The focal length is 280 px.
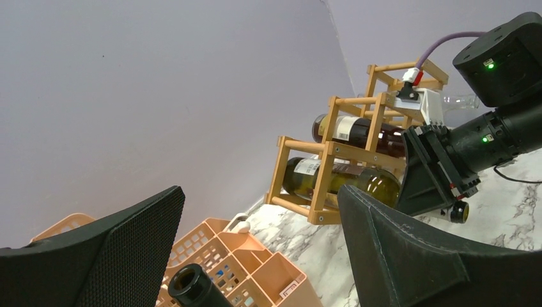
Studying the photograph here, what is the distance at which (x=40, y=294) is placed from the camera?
5.8cm

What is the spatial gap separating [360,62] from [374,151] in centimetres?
49.4

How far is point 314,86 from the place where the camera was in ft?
2.808

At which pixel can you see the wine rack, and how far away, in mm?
[326,166], 412 mm

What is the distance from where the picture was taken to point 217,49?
2.168 ft

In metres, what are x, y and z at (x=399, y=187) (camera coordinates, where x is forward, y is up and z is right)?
(0.383, -0.042, 0.174)

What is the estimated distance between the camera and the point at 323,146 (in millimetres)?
424

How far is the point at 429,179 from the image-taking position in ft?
1.074

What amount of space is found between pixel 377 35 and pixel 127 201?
0.777 m

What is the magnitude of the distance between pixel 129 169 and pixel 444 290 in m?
0.641

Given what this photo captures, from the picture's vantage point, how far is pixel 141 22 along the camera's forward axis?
56.0 centimetres

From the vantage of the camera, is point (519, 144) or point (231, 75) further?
point (231, 75)

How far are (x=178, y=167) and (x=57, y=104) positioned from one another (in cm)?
26.1

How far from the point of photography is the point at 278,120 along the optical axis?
0.800 metres

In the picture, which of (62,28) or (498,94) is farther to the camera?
(62,28)

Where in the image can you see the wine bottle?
[358, 182]

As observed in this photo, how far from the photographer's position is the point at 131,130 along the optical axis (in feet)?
1.926

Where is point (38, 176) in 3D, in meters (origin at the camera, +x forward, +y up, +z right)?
(0.511, -0.037, -0.440)

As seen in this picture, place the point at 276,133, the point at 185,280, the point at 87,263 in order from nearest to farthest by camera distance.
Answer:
1. the point at 87,263
2. the point at 185,280
3. the point at 276,133
